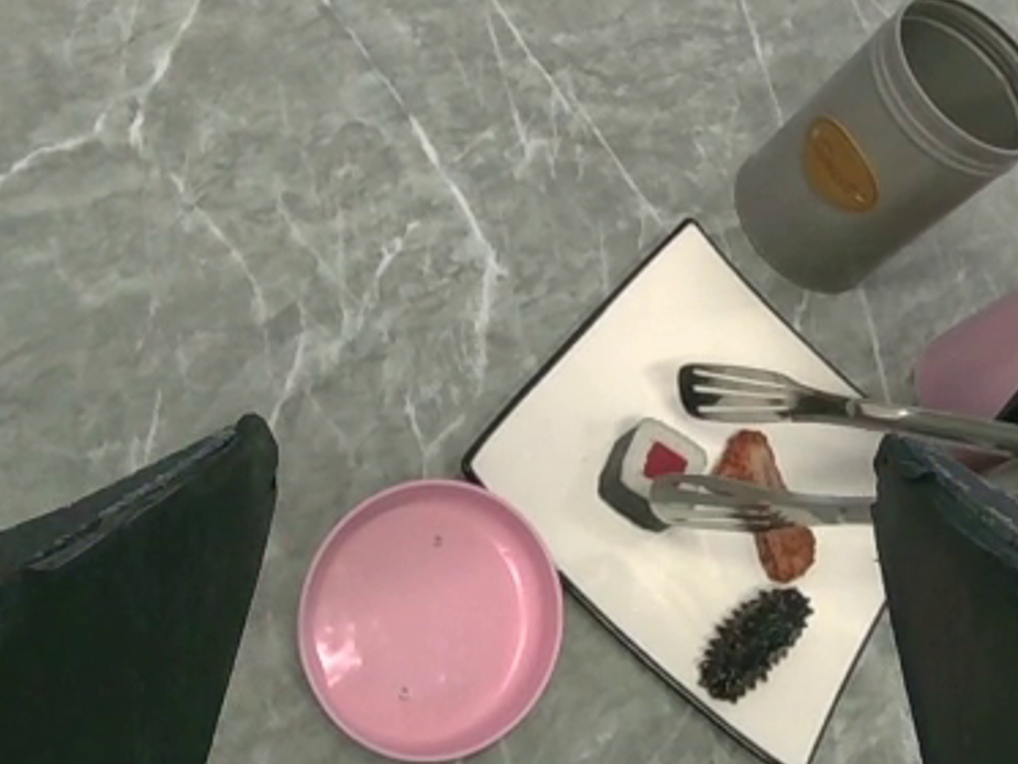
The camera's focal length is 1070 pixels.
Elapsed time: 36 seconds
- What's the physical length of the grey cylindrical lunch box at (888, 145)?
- 187 mm
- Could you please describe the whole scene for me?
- Two dark gripper fingers reach in over a grey marbled surface with white veins. A white square plate with a dark edge holds a sushi-like piece, a reddish-brown item and a dark spiky item, with metal tongs reaching over it. A round pink dish sits beside the plate, and a grey cylindrical container with an orange-brown oval label lies near the top right, above a partly visible pink object.
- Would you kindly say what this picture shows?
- The picture shows a gripper over a grey marbled surface with a white square plate of food-like items, metal tongs, a round pink dish and a grey cylindrical container.
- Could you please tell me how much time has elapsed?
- 36 seconds
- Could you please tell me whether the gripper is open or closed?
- The gripper is open.
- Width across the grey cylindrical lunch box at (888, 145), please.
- 97 mm
